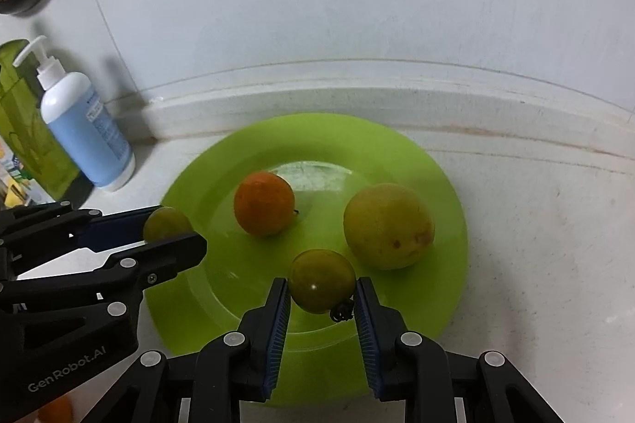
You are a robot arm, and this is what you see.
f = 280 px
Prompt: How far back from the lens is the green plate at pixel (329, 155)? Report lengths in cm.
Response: It's about 22.4 centimeters away.

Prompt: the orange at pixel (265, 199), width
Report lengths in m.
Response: I'd put it at 0.039 meters.

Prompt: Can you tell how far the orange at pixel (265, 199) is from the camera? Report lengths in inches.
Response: Approximately 6.6 inches.

